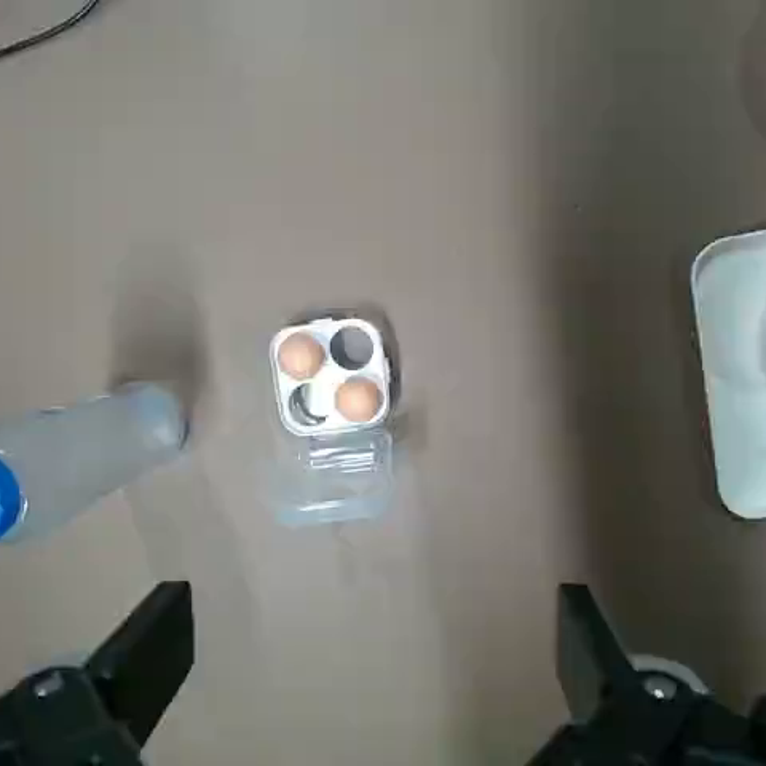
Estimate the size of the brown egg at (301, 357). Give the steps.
Actual size ≈ 4.1 cm
Endpoints: (284, 340), (316, 372)
Apparent size = √((316 − 284)² + (372 − 340)²) = 45 px
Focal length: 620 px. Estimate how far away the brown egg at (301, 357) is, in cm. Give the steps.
Distance = focal length × actual size / apparent size = 620 × 4.1 / 45 = 56.5 cm
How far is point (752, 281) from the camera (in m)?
0.564
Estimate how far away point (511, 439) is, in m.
0.598
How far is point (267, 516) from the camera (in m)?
0.622
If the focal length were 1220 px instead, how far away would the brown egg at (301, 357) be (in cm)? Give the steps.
Distance = focal length × actual size / apparent size = 1220 × 4.1 / 45 = 111.2 cm
